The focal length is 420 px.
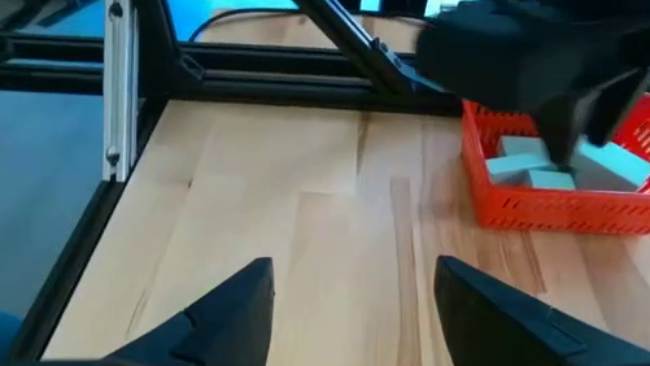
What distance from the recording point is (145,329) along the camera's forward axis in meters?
0.256

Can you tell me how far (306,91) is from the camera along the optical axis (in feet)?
1.323

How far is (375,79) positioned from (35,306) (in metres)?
0.313

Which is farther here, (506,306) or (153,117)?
(153,117)

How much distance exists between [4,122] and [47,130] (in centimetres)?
19.8

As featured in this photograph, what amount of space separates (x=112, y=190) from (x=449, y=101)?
11.96 inches

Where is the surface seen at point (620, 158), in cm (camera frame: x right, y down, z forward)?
(20.8, -1.7, 29.7)

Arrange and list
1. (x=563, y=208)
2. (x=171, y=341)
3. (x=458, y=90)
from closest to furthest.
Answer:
(x=171, y=341)
(x=458, y=90)
(x=563, y=208)

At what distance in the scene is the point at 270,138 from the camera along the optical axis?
0.380m

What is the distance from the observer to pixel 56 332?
25.3 cm

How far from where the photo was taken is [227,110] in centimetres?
40.4

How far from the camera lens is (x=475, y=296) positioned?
0.081 m

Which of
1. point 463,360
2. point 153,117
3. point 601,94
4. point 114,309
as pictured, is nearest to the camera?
point 463,360

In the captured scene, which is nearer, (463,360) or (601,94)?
(463,360)

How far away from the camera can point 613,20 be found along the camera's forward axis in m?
0.176

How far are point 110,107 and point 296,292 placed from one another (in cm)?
21.8

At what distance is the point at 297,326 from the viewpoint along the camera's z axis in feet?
0.853

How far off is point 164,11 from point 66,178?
131.8 cm

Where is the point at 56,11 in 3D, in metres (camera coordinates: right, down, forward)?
(-1.444, -0.922, 2.272)

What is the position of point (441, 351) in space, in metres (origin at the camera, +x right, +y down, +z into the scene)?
(0.071, 0.103, 0.253)

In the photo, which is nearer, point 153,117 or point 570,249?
point 570,249

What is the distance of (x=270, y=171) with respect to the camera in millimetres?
350

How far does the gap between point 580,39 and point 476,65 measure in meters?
0.039
